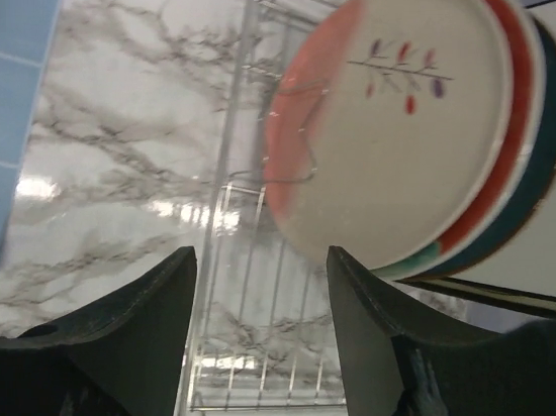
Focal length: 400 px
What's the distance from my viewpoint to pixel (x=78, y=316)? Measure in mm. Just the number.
85
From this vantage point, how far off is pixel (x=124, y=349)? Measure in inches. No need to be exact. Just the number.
3
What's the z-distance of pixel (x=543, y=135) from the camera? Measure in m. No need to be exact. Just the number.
0.23
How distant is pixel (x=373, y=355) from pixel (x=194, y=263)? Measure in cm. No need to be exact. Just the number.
8
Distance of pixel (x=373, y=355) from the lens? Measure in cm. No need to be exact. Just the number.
8
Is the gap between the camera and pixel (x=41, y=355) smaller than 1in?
no
